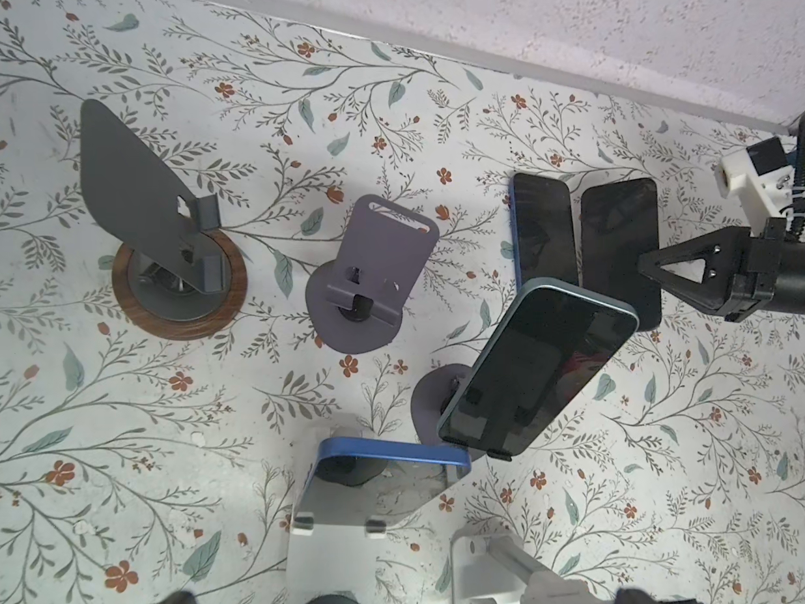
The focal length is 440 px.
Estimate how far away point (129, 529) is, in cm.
29.7
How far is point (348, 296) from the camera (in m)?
0.329
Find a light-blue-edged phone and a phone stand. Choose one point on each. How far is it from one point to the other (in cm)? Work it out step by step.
Light-blue-edged phone: at (373, 479), depth ≈ 21.1 cm
Phone stand: at (360, 286), depth ≈ 32.6 cm
Difference in the image plane ≈ 10.8 cm
Depth difference = 32.6 - 21.1 = 11.5 cm
Straight-line distance = √(difference in the image plane² + depth difference²) = √(10.8² + 11.5²) = 15.8 cm
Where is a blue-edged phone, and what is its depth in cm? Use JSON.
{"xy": [564, 327], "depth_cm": 24.5}
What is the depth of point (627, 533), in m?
0.419
